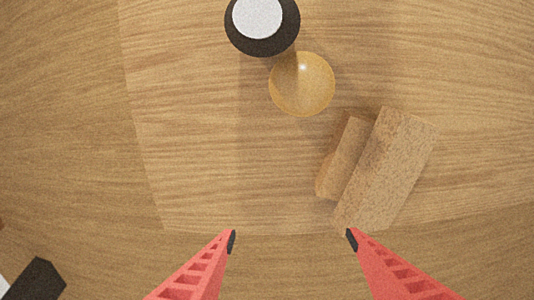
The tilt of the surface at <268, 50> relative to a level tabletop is 58 degrees.
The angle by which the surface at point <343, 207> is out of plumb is 24 degrees.
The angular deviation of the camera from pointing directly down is 24 degrees.
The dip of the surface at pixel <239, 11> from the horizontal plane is 0 degrees.
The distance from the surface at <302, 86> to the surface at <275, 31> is 7.4 centimeters.
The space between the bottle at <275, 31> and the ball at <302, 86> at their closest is 0.5 centimeters.
